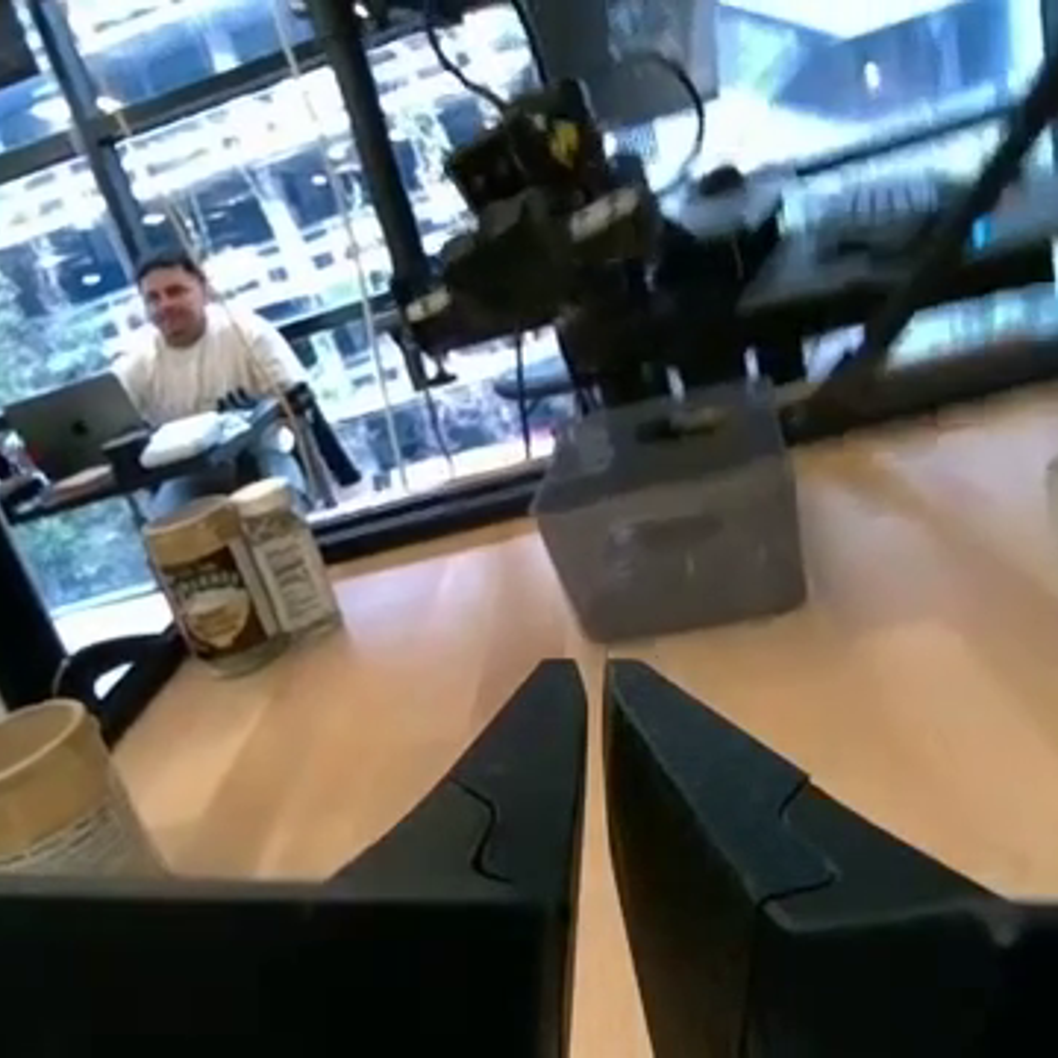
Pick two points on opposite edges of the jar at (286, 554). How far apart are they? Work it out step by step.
True size: about 10.9 cm
Edge pixels: (259, 484), (316, 632)
Apparent size = sqrt((316 - 259)^2 + (632 - 484)^2) = 159 px
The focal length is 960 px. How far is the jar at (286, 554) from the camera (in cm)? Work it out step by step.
Depth = focal length * true size / apparent size = 960 * 10.9 / 159 = 65.8 cm
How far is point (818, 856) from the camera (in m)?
0.062
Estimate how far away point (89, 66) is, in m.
3.085
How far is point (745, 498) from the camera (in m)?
0.457
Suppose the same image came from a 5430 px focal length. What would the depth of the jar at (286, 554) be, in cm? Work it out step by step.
Depth = focal length * true size / apparent size = 5430 * 10.9 / 159 = 372.2 cm
